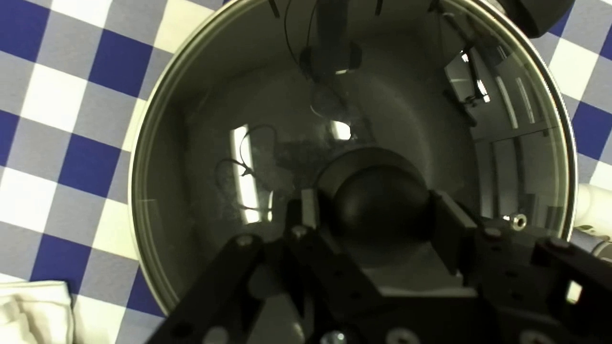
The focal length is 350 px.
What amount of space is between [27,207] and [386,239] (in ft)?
0.984

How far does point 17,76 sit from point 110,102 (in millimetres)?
72

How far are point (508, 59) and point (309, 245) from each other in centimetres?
16.6

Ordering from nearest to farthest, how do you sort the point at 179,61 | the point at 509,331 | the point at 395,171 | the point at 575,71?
the point at 509,331 → the point at 395,171 → the point at 179,61 → the point at 575,71

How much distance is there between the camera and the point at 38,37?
27.7cm

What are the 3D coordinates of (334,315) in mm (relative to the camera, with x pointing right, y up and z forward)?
(7, -35, 86)

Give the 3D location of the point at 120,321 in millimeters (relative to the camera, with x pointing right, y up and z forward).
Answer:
(-163, -131, 307)

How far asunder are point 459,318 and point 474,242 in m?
0.039

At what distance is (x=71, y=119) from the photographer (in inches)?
11.28

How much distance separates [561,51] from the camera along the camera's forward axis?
314 millimetres

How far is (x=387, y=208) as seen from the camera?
0.152 m

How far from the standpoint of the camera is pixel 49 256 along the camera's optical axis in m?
0.297

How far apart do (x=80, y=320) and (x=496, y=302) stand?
13.40 inches

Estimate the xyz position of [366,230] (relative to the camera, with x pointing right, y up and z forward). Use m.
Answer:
(0.026, -0.025, 0.152)

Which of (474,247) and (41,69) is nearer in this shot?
(474,247)

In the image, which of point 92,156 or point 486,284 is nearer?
point 486,284

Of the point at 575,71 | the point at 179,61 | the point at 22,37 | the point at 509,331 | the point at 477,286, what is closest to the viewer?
the point at 509,331

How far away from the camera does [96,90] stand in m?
0.285

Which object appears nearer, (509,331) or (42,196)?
(509,331)

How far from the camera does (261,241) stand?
0.118 meters

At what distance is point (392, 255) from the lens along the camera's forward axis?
0.156 m

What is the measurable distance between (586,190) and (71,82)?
43.6cm

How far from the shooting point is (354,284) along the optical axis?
91 millimetres
